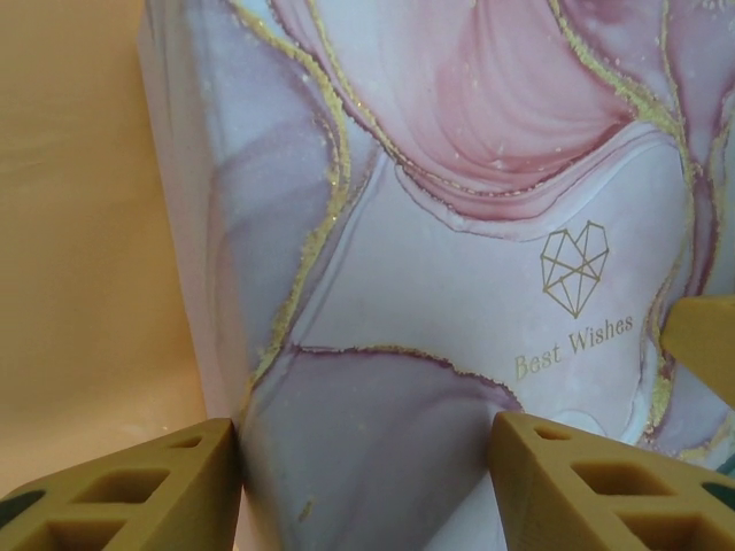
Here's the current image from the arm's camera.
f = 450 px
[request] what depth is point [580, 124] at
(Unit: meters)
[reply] About 0.093 meters
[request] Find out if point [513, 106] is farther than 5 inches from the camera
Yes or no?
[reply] No
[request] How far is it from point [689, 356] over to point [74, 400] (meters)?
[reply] About 0.159 meters
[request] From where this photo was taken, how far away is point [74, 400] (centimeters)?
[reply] About 11.3 centimeters
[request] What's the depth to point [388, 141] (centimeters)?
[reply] About 7.2 centimeters
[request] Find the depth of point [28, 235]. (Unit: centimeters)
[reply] About 10.5 centimeters
